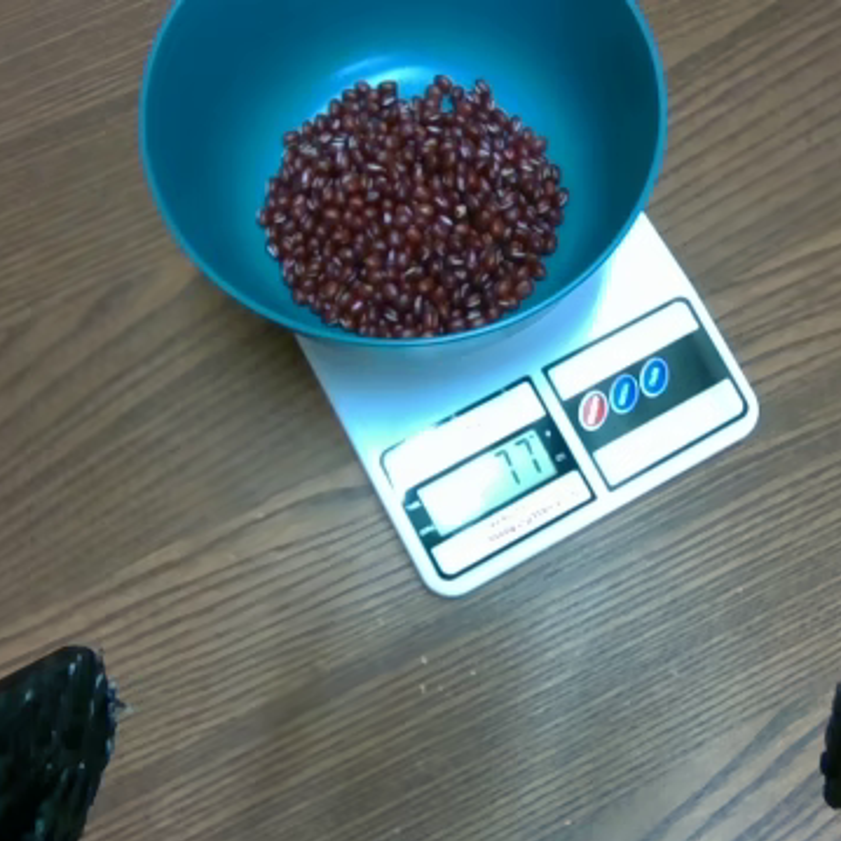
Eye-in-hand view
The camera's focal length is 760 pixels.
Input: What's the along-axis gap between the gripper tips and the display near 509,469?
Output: 7.5 in
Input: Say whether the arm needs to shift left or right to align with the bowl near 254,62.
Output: left
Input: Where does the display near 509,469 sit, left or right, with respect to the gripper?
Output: right
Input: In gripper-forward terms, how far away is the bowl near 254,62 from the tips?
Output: 9.5 in
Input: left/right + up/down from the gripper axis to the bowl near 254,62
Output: 3.4 in to the left / 2.7 in up
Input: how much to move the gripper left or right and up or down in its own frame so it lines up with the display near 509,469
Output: 0.4 in to the right / 3.0 in down
